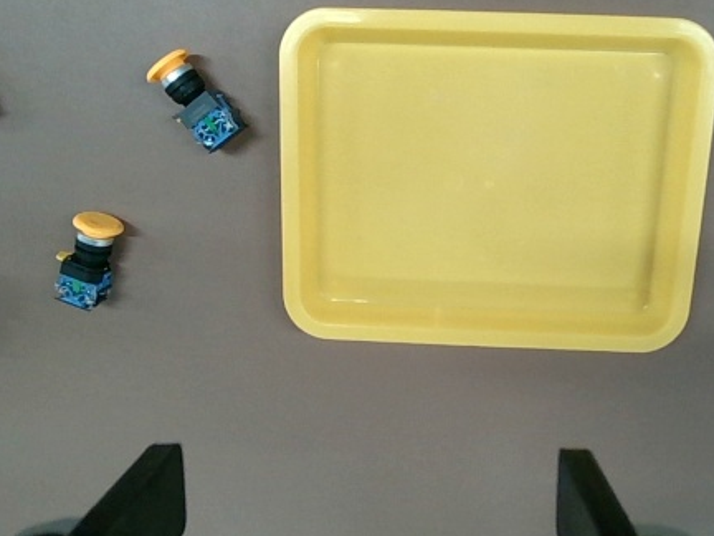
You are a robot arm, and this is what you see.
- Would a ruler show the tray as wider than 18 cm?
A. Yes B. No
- A
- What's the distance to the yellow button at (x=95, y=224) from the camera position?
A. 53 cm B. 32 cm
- A
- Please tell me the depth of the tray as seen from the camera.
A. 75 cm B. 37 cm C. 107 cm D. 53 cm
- D
